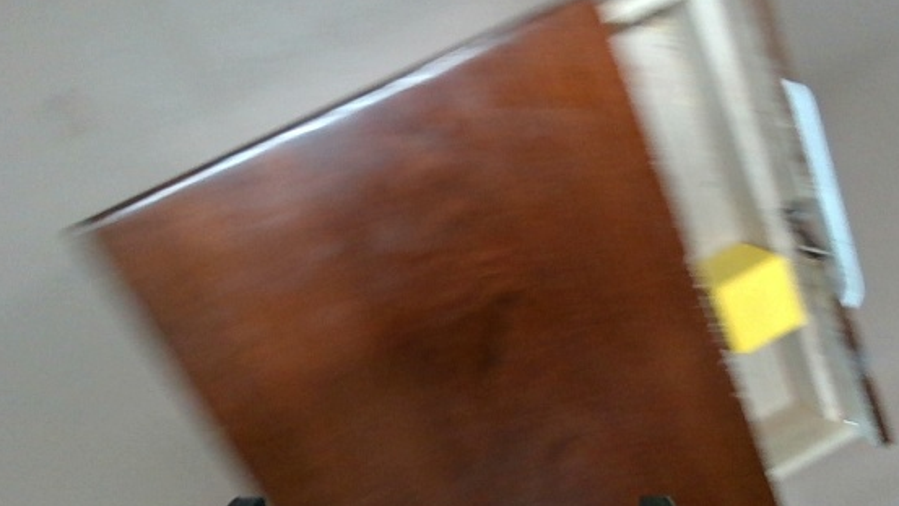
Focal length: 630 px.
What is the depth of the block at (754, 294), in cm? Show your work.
Real span ≈ 6.7 cm
Opposite edges: (734, 244), (773, 342)
Span in pixels = √((773 − 734)² + (342 − 244)²) = 105 px
Depth = focal length × real span / span in pixels = 630 × 6.7 / 105 = 40.2 cm
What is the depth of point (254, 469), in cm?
31.1
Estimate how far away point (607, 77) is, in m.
0.295
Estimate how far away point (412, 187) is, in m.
0.292
